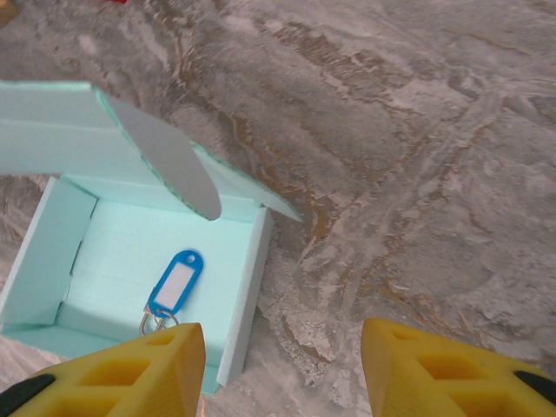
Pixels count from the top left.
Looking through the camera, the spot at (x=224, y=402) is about 21 cm away.
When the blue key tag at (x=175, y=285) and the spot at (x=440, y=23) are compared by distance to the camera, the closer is the blue key tag at (x=175, y=285).
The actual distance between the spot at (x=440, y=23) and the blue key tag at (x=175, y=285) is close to 29 cm.
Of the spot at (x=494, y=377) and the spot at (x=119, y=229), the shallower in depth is the spot at (x=494, y=377).
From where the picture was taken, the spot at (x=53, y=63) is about 33 cm away.
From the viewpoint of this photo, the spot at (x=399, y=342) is 8 cm away.
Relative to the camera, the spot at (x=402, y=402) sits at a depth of 7 cm.
